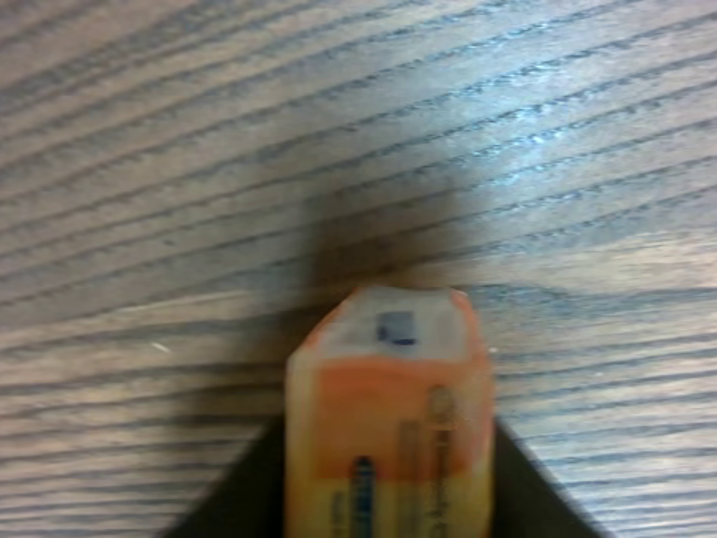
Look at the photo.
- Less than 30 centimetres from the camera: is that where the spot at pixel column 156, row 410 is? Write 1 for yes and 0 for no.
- 1
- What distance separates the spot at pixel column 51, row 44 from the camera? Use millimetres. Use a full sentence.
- In this image, the depth of the spot at pixel column 51, row 44 is roughly 108 millimetres.
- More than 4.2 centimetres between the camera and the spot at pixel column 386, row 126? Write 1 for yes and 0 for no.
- 1
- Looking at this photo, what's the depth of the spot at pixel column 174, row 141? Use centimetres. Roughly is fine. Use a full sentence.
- The depth of the spot at pixel column 174, row 141 is 11 centimetres.
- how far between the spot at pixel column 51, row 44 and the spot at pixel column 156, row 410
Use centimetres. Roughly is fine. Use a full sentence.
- The real-world distance between the spot at pixel column 51, row 44 and the spot at pixel column 156, row 410 is approximately 9 centimetres.
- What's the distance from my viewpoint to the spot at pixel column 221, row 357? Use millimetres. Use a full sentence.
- From the lens, the spot at pixel column 221, row 357 is about 112 millimetres away.
